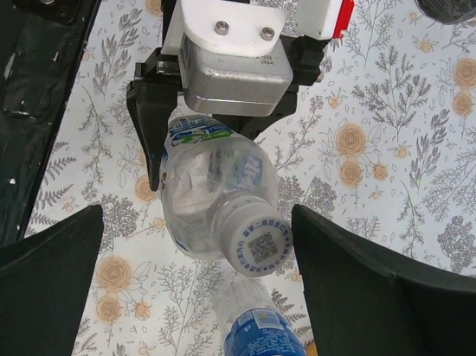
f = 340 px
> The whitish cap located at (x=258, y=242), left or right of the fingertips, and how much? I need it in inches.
right by 1.0
